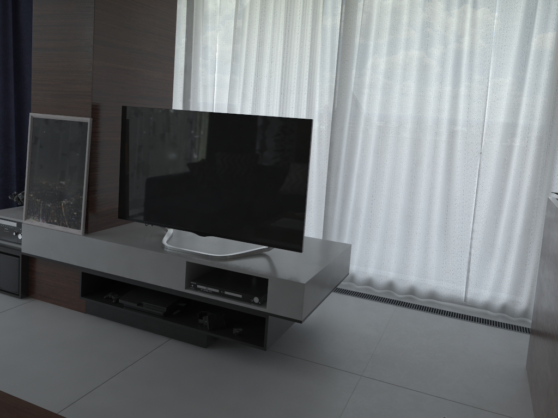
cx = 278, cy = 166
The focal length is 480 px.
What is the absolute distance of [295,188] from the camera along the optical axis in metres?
2.52

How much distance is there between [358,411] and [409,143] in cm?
201

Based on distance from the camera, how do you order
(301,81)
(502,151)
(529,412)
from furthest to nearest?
1. (301,81)
2. (502,151)
3. (529,412)

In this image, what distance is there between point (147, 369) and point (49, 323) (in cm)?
80

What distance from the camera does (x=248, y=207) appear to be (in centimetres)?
264

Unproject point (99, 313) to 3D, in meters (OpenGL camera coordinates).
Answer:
(-1.09, -0.89, -2.92)

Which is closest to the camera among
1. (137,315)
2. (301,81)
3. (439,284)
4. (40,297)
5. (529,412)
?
(529,412)

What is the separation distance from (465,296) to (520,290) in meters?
0.37

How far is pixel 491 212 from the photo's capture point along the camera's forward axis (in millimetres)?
3374

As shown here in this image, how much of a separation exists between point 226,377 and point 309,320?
87 cm

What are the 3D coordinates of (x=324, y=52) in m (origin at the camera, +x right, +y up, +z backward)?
(0.36, 0.90, -3.80)

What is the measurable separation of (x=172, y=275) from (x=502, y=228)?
2288 millimetres

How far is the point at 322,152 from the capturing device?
387 cm

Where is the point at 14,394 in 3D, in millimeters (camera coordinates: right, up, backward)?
(-1157, -1004, -2109)

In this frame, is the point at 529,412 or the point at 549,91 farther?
the point at 549,91

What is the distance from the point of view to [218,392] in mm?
2233

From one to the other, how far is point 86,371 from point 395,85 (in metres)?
2.73

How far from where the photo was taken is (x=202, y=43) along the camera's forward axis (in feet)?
13.8

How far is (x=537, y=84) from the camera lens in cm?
320

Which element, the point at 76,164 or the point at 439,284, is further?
the point at 439,284

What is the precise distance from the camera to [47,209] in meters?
2.98

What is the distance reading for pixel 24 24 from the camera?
13.7 ft
